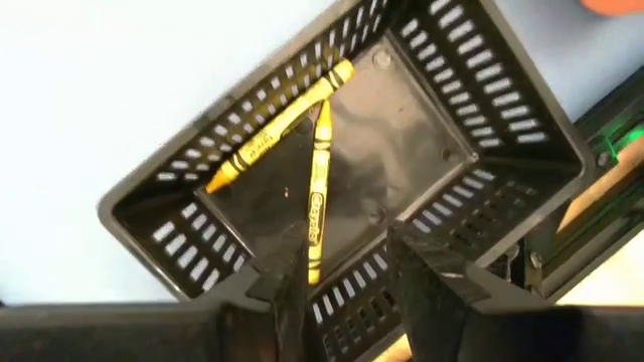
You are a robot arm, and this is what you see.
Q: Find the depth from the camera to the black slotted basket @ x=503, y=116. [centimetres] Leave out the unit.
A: 14.3
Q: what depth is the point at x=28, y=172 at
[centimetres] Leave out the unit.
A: 15.4
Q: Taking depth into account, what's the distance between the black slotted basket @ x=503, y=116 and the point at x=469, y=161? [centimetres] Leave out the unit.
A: 3.8
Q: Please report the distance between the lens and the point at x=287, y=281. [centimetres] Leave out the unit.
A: 6.9
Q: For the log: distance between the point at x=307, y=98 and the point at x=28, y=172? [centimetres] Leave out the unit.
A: 13.7
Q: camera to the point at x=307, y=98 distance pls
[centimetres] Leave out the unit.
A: 15.5
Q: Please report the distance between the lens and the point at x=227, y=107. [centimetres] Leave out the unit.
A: 10.9
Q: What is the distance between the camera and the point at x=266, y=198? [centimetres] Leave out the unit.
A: 16.9
